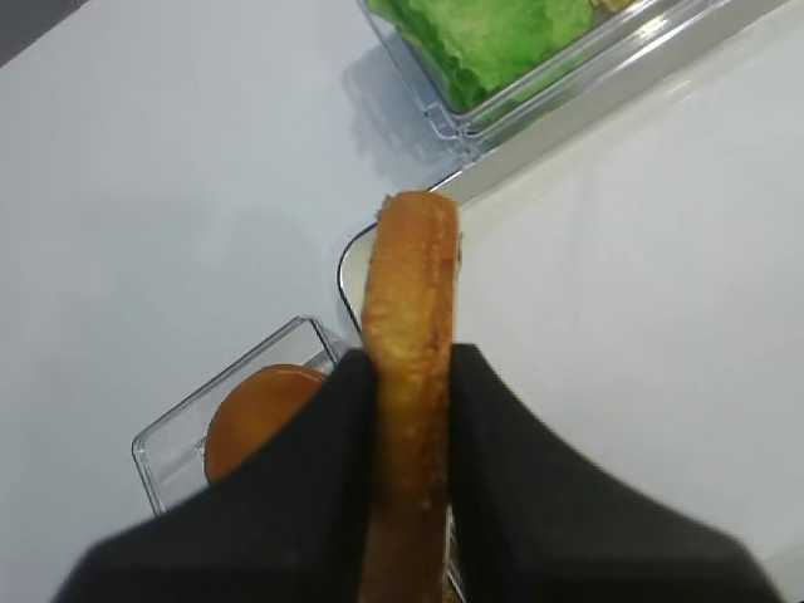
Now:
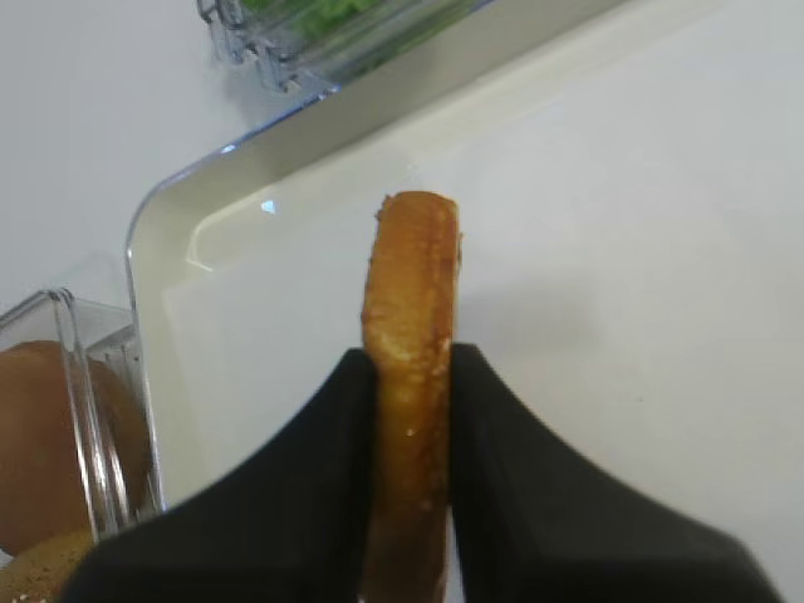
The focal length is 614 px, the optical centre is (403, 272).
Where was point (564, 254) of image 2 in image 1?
[667, 224]
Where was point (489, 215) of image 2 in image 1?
[608, 211]
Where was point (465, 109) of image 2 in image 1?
[572, 149]
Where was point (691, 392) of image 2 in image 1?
[773, 286]
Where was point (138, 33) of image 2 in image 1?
[284, 140]
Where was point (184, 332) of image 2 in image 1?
hidden
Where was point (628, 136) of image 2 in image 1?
[689, 147]
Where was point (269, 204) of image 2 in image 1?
hidden
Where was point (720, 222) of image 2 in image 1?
[760, 186]
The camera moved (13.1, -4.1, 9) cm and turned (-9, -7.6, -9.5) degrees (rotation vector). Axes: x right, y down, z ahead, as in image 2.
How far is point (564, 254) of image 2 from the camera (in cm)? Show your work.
Match in image 1: (667, 224)
Lens distortion: small
With the camera's turn undone = (667, 224) rotated by (9, 7.6, 9.5) degrees = (790, 174)
Disparity in x = 790 - 564 = 226 px
Pixels from centre = 790 - 403 = 387 px
Depth = (focal length · move right - pixels from centre · move ahead) / disparity = (614 · 13.1 - 387 · 9) / 226 = (8043.4 - 3483) / 226 = 4560.4 / 226 = 20.2 cm
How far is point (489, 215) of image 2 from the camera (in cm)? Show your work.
Match in image 1: (608, 211)
Lens distortion: small
With the camera's turn undone = (608, 211) rotated by (9, 7.6, 9.5) degrees = (726, 150)
Disparity in x = 726 - 489 = 237 px
Pixels from centre = 726 - 403 = 323 px
Depth = (focal length · move right - pixels from centre · move ahead) / disparity = (614 · 13.1 - 323 · 9) / 237 = (8043.4 - 2907) / 237 = 5136.4 / 237 = 21.7 cm
